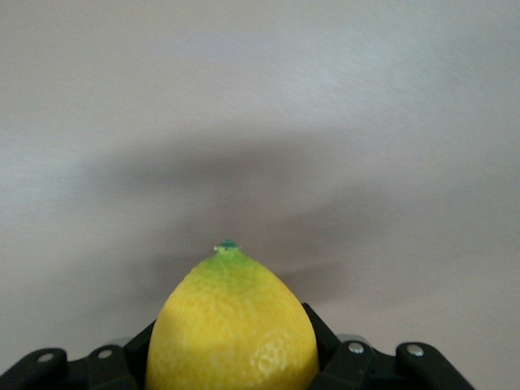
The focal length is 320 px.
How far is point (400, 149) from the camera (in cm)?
17.8
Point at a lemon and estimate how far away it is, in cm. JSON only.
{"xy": [233, 329], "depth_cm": 9.9}
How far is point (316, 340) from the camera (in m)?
0.115
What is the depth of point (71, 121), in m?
0.181
